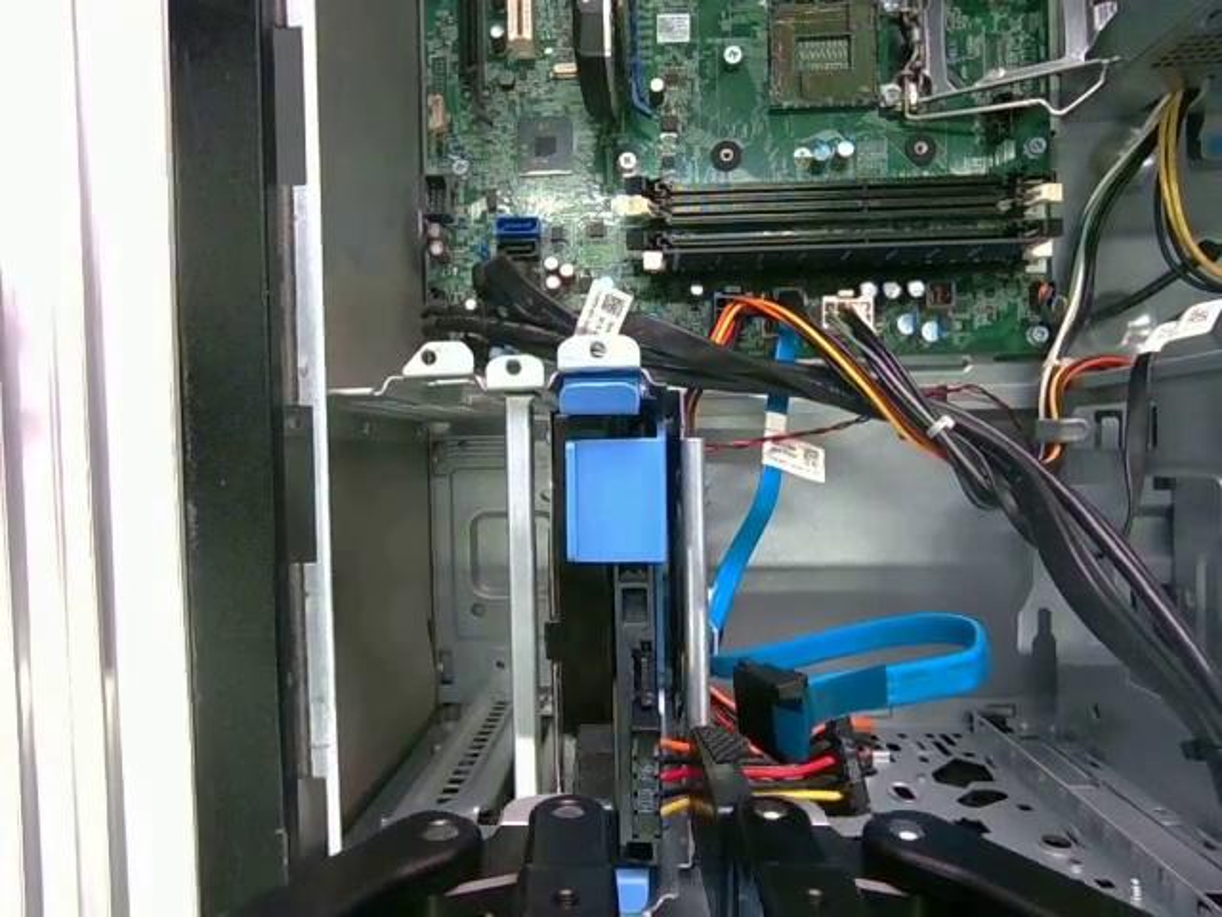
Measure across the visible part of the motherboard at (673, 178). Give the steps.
Physical span ≈ 23.9 cm
Edges: (426, 178), (1053, 178)
Apparent span = 1053 - 426 = 627 px
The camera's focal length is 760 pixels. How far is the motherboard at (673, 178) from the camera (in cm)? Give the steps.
Depth = focal length · physical span / apparent span = 760 · 23.9 / 627 = 29.0 cm
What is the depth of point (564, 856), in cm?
9.9
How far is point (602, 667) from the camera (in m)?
0.167
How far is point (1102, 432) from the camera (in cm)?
25.5
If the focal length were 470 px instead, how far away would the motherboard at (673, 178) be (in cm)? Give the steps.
Depth = focal length · physical span / apparent span = 470 · 23.9 / 627 = 17.9 cm
